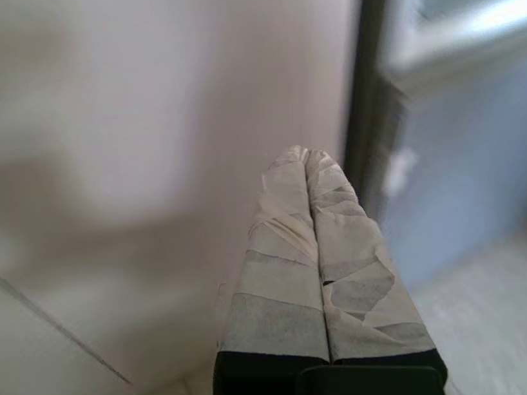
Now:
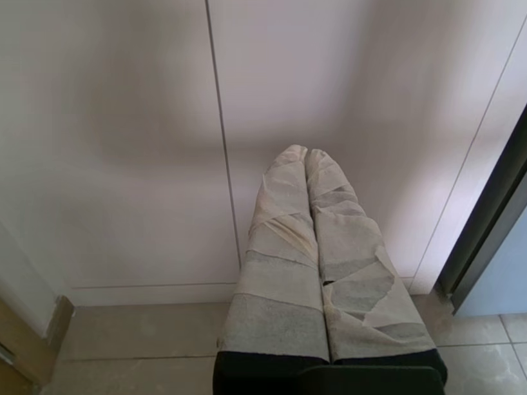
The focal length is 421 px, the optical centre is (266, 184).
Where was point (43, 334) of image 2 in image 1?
out of view
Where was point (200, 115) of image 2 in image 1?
out of view
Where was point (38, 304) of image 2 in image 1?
out of view
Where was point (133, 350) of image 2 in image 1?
out of view
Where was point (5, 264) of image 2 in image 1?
out of view
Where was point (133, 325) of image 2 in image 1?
out of view
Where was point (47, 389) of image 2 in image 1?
out of view
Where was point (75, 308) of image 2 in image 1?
out of view
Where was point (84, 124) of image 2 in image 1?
out of view
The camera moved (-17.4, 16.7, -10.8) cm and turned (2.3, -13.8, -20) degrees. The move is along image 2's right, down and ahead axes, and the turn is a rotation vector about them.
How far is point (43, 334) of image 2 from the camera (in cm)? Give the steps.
Same point in image 1: out of view, so can't triangulate
Depth by eye ≈ 105.6 cm
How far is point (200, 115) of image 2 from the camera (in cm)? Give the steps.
Same point in image 1: out of view, so can't triangulate
Depth by eye ≈ 71.1 cm
